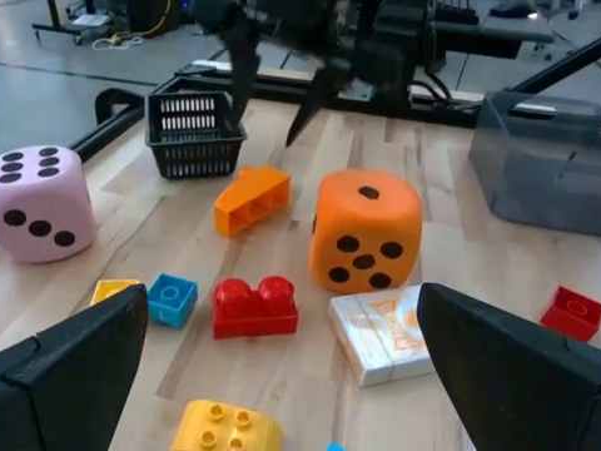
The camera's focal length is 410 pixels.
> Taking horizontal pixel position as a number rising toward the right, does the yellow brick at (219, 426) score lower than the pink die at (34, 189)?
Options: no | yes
no
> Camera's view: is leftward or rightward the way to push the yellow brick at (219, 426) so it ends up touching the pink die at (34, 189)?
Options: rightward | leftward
leftward
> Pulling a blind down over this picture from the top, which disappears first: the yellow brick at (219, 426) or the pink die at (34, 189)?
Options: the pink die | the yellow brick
the pink die
